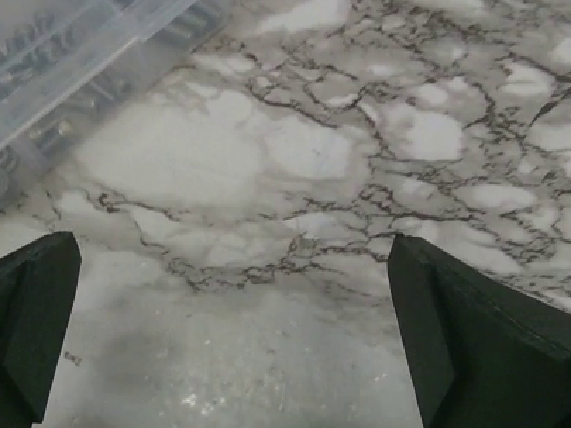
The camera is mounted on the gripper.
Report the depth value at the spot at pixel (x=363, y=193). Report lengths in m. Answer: Roughly 0.194 m
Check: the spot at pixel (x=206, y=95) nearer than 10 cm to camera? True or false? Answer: False
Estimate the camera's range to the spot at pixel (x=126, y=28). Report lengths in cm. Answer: Roughly 18.4 cm
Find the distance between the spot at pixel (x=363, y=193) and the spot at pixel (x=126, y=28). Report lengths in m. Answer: Roughly 0.100 m
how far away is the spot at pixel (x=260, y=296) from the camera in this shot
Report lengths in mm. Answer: Roughly 180 mm
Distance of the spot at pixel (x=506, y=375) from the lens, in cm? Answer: Roughly 8.9 cm
